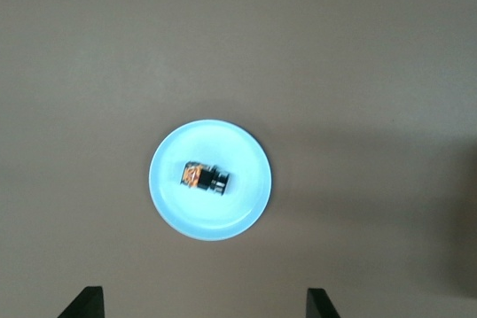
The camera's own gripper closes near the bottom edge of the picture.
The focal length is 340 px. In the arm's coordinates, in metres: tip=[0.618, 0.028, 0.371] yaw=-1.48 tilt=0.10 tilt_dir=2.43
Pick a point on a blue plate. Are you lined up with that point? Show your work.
Blue plate: pixel (201, 213)
Where the gripper would land: (237, 180)
Error right in the image: about -0.057 m
Error up in the image: about -0.053 m
Image right, in the arm's axes = (cos(yaw), sin(yaw)) = (cos(-1.48), sin(-1.48)) = (0.091, -0.996)
Image up, in the arm's axes = (-sin(yaw), cos(yaw)) = (0.996, 0.091)
Move = error right * image right + error up * image up = -0.057 * (0.091, -0.996) + (-0.053) * (0.996, 0.091) = (-0.058, 0.052) m
Goal = tip + move = (0.618, 0.028) + (-0.058, 0.052) = (0.560, 0.080) m
Distance to move = sqrt((-0.058)^2 + 0.052^2) = 0.078 m
Lined up (within 0.02 m)? 0.078 >= 0.02, so no
